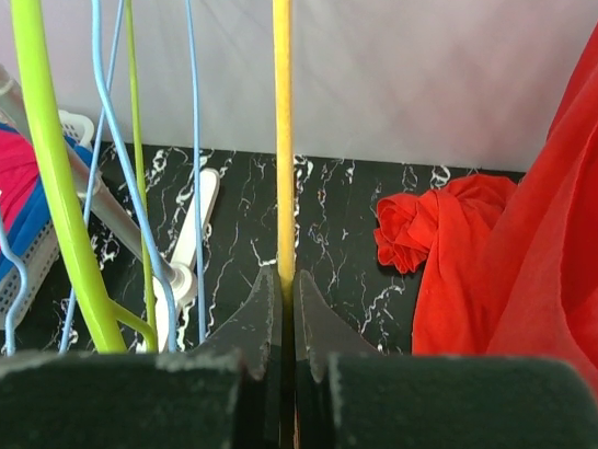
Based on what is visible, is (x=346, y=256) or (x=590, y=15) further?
(x=346, y=256)

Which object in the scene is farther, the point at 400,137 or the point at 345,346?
the point at 400,137

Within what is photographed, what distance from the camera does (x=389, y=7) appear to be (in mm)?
435

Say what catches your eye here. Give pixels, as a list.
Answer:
- yellow hanger [282,123]

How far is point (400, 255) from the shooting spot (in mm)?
564

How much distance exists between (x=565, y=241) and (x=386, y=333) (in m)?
0.298

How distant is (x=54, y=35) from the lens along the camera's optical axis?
543mm

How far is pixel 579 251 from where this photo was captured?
27.9 centimetres

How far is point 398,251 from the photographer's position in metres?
0.564

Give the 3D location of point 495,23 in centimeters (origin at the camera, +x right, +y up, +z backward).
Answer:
(19.9, 20.3, -43.1)

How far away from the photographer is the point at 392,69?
0.506 meters

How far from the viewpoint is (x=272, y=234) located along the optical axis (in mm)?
628

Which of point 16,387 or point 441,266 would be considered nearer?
point 16,387

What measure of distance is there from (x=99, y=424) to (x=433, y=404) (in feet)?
0.081

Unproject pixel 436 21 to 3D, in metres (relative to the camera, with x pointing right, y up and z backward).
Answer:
(0.142, 0.209, -0.440)

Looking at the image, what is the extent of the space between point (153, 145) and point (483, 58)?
20.78 inches

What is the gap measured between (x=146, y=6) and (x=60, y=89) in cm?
25.1

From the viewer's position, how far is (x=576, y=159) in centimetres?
30.5
